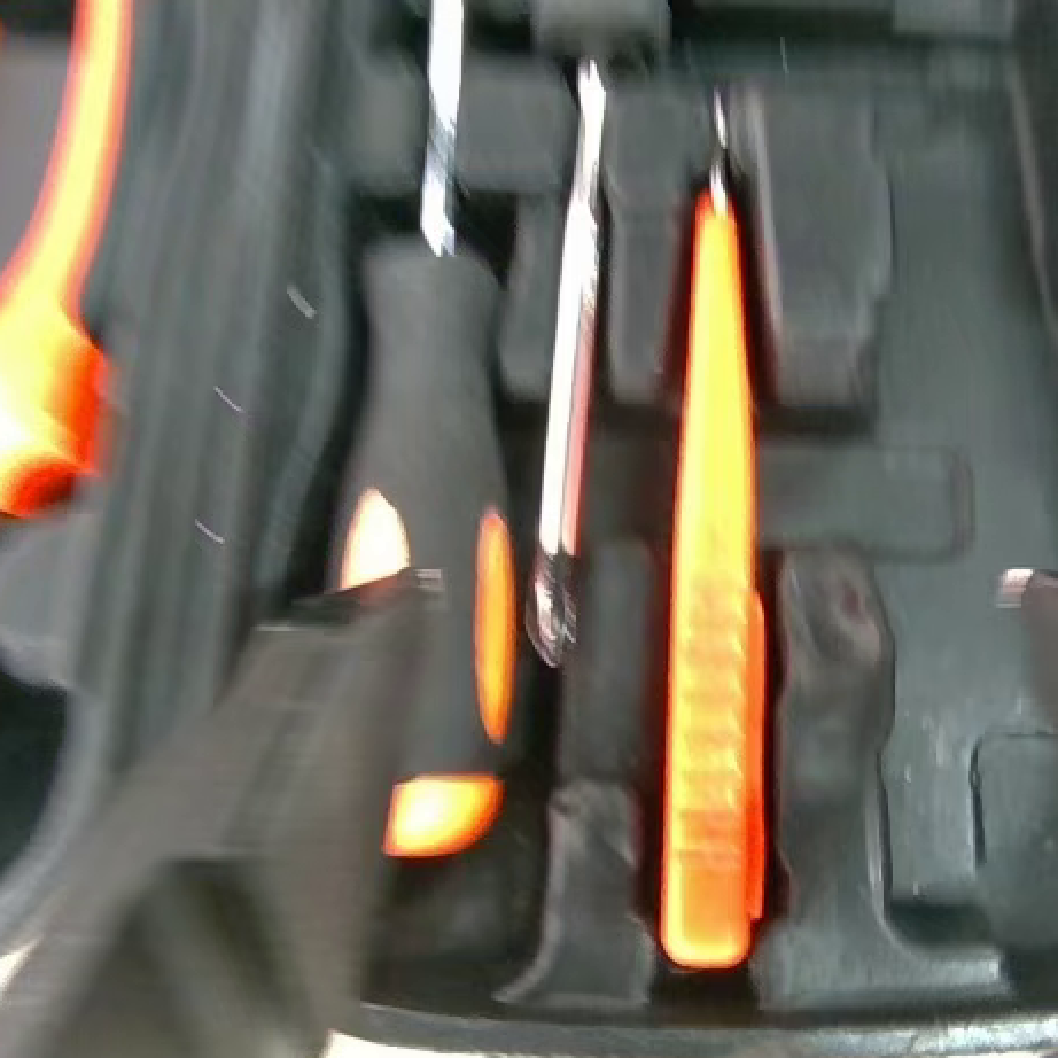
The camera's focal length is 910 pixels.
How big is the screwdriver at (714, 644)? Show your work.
Physical size ≈ 12.3 cm
Edge pixels: (711, 967), (720, 102)
Size in pixels = √((720 − 711)² + (967 − 102)²) = 865 px
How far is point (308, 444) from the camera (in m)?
0.13
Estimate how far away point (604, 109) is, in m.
0.14
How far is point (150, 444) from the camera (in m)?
0.12
